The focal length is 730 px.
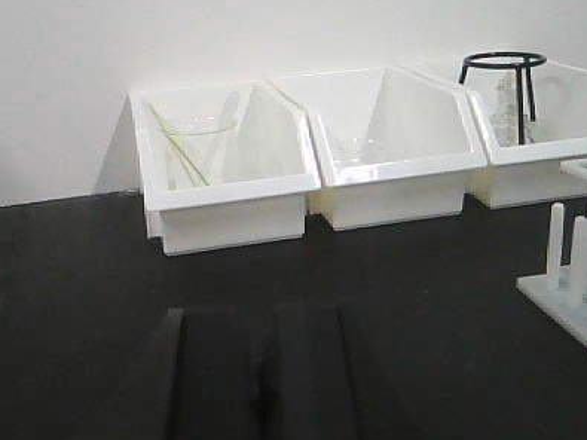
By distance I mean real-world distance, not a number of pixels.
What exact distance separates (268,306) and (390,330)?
0.095 metres

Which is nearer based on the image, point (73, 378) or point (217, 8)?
point (73, 378)

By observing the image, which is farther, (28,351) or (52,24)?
(52,24)

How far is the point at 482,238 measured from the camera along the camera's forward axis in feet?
2.154

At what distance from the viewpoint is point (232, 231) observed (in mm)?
658

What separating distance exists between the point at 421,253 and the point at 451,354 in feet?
0.521

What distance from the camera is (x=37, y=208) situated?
31.29 inches

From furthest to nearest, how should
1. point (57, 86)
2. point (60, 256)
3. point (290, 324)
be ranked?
point (57, 86) > point (60, 256) > point (290, 324)

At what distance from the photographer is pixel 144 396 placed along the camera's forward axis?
0.092 meters

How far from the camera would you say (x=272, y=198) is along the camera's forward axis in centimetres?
64.3

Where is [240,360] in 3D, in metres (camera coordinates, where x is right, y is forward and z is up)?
(-0.007, 0.103, -0.019)

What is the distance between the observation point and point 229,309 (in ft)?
1.831

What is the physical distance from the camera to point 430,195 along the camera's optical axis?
27.41 inches

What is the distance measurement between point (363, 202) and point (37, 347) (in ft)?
1.021

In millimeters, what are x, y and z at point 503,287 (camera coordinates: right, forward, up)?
(158, 570, -51)

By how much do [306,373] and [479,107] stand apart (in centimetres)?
63.2

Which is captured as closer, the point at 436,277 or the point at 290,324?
the point at 290,324

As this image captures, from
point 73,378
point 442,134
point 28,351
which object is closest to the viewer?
point 73,378

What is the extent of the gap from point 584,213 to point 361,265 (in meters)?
0.232

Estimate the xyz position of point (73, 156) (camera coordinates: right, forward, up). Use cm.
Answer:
(-24.7, 81.2, 7.1)

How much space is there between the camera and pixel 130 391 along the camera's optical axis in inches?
3.72

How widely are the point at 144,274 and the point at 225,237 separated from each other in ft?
0.261

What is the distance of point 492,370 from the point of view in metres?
0.470
